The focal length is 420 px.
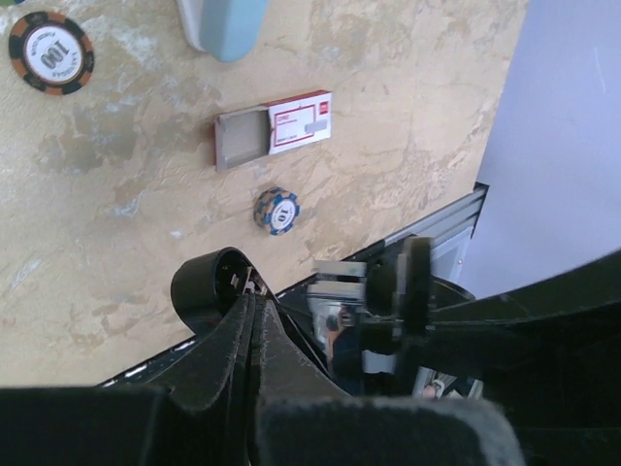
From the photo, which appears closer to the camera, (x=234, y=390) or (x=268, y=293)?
(x=234, y=390)

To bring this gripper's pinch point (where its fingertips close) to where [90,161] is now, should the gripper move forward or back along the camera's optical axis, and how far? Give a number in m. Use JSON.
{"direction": "forward", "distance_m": 0.093}

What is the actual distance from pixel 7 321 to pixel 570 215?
2.307 feet

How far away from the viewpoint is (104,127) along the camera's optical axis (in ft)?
0.78

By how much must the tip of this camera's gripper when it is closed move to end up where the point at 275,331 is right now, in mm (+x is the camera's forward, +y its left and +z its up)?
(-40, -10, 0)

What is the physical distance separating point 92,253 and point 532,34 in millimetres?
623

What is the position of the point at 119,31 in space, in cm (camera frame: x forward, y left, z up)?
(22.3, 10.6, 11.2)

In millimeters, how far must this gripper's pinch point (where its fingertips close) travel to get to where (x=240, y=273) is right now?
23

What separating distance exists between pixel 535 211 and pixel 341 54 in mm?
471

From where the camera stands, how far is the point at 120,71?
23.2cm

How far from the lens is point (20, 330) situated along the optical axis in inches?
9.84

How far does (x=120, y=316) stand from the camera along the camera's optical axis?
0.988 feet

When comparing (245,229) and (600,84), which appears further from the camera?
(600,84)

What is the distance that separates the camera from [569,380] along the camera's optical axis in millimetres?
167

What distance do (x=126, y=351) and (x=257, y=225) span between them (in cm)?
14.9

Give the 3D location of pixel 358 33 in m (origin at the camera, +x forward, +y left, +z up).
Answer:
(0.358, -0.040, 0.169)

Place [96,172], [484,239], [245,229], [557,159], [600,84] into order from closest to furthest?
[96,172]
[245,229]
[600,84]
[557,159]
[484,239]

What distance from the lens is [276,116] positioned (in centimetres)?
31.5

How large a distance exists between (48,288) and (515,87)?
0.65 metres

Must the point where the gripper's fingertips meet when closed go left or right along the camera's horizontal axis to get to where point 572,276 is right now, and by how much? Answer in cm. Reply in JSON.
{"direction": "right", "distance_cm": 12.0}

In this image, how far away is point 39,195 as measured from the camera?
0.744 feet

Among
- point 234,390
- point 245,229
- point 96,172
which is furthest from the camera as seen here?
point 245,229

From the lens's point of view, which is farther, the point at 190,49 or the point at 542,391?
the point at 190,49

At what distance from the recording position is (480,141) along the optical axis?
63.5 cm

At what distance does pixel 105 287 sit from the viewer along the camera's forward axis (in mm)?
282

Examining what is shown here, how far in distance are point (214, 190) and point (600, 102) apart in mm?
539

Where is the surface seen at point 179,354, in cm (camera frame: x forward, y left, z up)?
(35.7, 11.5, -10.7)
